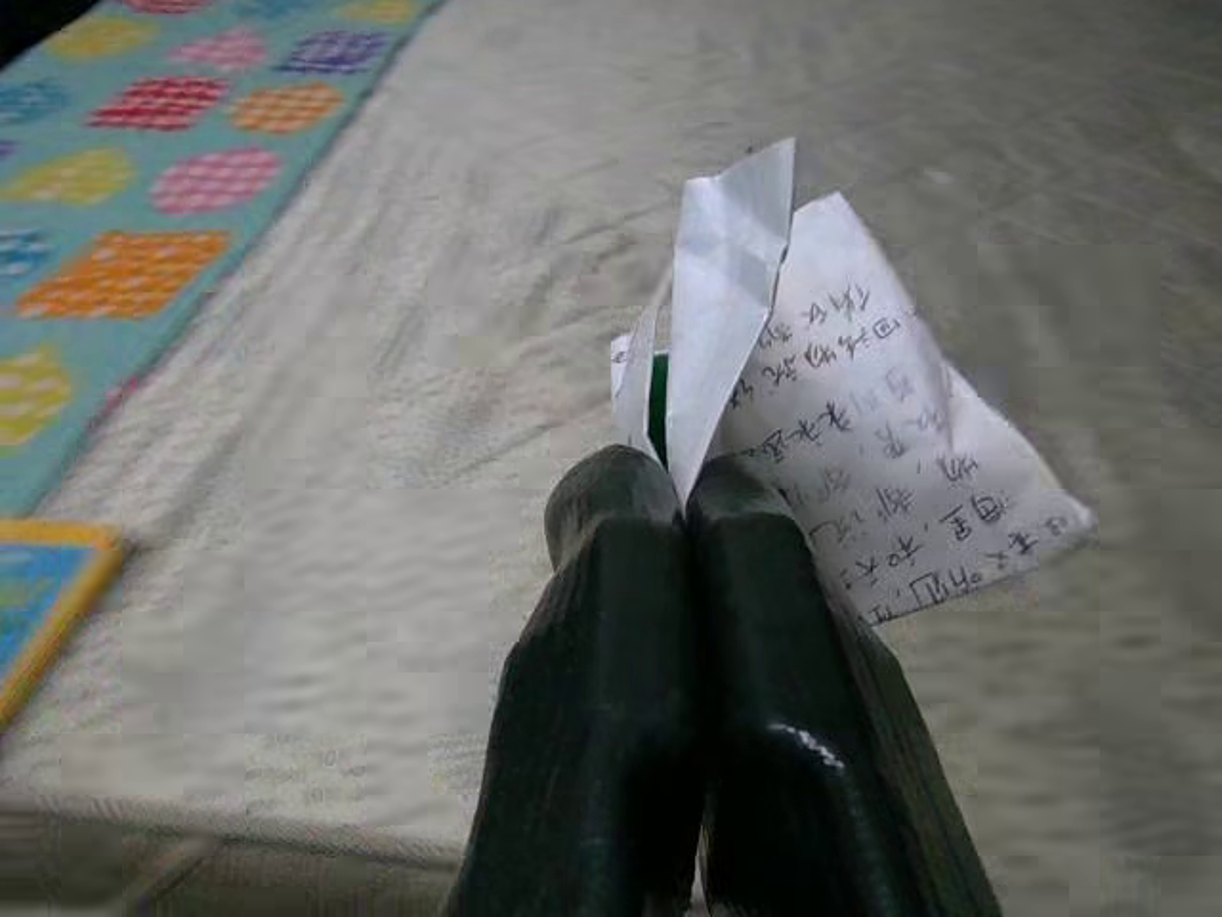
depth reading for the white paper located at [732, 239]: 9.7 centimetres.
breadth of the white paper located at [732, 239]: 1.2 centimetres.
